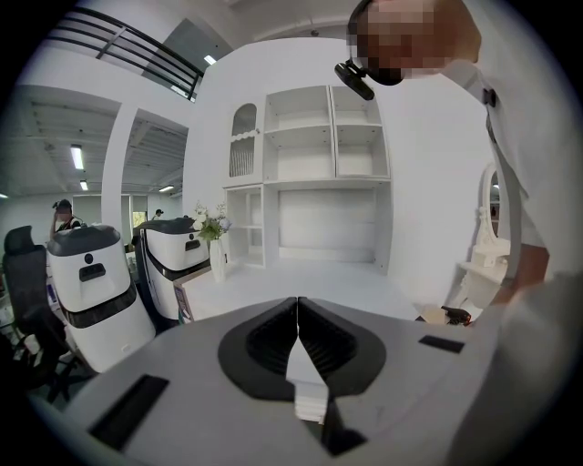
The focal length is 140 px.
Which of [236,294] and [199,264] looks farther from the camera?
[199,264]

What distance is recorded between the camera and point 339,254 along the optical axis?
36.02 inches

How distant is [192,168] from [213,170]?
1.366 ft

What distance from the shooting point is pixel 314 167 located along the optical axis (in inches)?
35.05

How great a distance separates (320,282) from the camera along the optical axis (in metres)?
0.625

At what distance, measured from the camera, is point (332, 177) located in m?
0.660

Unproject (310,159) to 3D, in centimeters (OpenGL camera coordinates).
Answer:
(11.3, 50.1, -89.1)

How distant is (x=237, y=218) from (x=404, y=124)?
1.401m

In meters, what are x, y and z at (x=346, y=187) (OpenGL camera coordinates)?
(0.331, 0.279, -0.812)

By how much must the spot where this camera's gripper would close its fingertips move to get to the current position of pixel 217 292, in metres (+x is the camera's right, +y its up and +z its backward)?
(-0.334, -0.209, -0.400)

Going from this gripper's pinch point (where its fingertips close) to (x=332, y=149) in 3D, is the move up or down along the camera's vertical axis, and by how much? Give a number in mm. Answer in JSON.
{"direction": "up", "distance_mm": 481}

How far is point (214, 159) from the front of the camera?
118.7cm

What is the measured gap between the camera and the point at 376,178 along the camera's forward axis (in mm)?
607

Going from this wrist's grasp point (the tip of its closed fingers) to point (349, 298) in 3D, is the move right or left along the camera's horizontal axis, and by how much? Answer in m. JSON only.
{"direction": "right", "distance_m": 0.207}

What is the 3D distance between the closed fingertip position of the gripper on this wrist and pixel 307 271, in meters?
0.675

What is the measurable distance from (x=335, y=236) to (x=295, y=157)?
0.630 m

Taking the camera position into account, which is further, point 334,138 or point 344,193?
point 344,193

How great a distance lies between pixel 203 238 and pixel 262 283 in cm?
34.0

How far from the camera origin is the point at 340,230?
0.931 metres

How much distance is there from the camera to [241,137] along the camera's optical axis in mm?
727

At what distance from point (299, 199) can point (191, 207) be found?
128.7 cm

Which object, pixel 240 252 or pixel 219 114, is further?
pixel 219 114

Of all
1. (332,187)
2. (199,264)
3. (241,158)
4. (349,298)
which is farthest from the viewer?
(199,264)

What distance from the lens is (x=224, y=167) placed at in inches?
30.94

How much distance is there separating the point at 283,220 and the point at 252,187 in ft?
1.190

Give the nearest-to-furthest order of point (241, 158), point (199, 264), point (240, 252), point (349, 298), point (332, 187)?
1. point (349, 298)
2. point (241, 158)
3. point (332, 187)
4. point (240, 252)
5. point (199, 264)

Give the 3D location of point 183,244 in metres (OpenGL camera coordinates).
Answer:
(-0.867, -0.104, -0.906)
